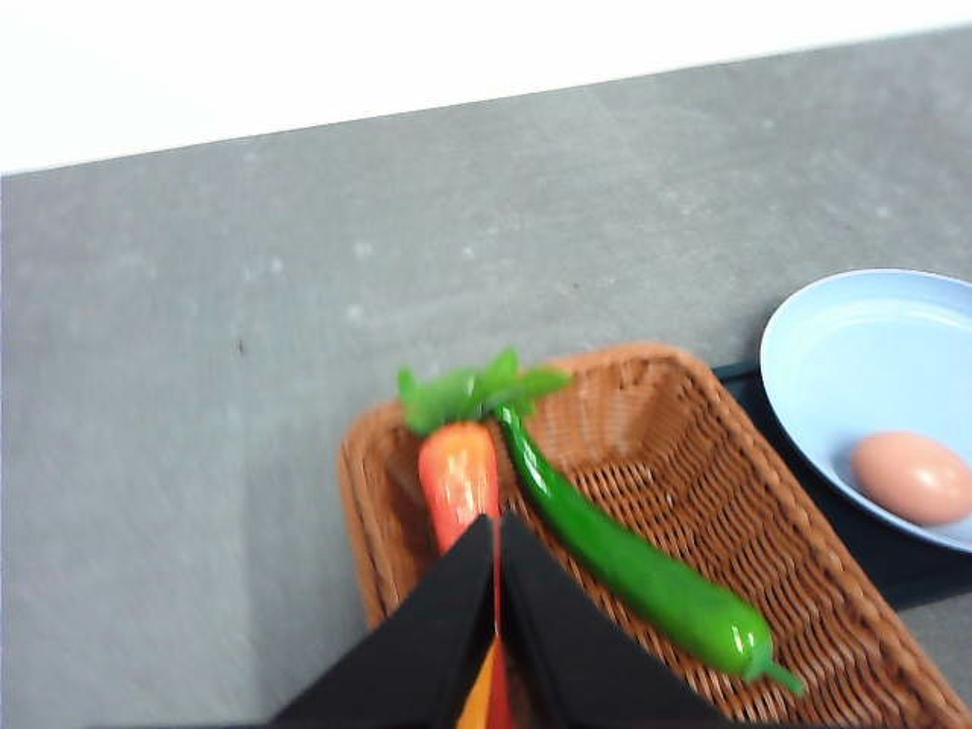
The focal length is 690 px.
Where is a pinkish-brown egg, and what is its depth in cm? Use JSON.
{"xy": [912, 476], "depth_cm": 35.0}
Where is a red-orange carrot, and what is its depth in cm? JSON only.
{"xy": [459, 479], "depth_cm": 31.6}
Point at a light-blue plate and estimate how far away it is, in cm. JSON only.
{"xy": [851, 366], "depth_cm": 44.8}
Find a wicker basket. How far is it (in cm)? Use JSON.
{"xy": [653, 441], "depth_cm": 38.6}
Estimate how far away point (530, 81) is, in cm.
71.1
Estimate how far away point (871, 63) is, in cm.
75.5
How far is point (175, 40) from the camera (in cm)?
58.7
